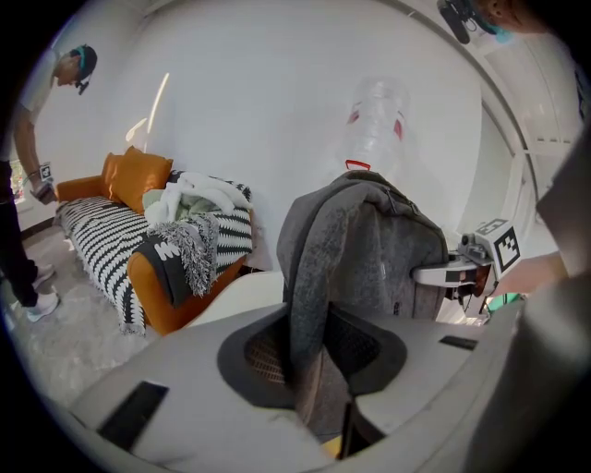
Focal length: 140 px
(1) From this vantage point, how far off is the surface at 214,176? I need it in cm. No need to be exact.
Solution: I'd say 73 centimeters.
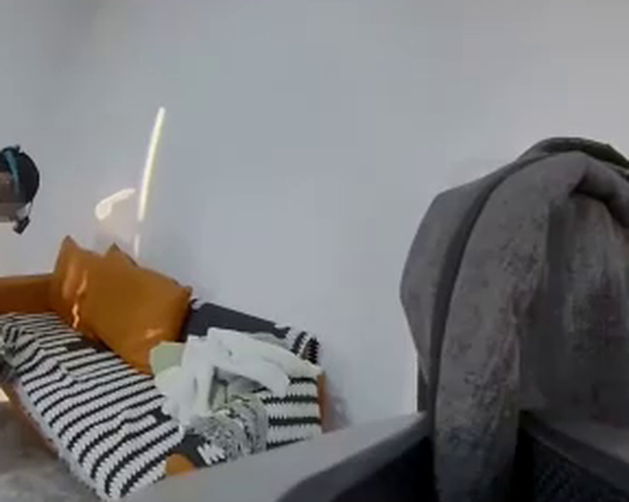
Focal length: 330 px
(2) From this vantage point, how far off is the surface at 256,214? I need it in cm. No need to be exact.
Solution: I'd say 135 centimeters.
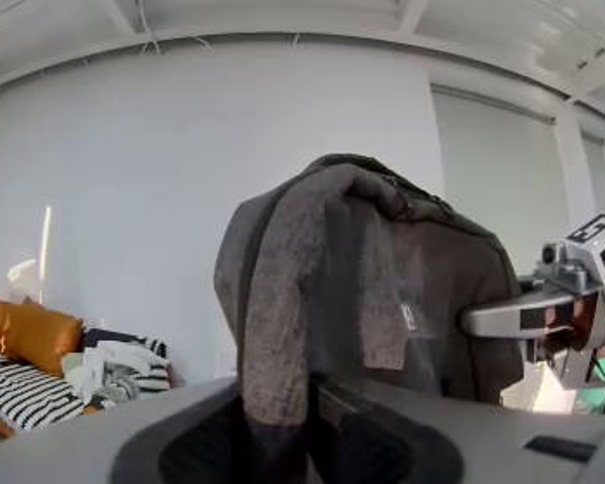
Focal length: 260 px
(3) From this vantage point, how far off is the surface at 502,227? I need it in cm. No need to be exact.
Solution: I'd say 164 centimeters.
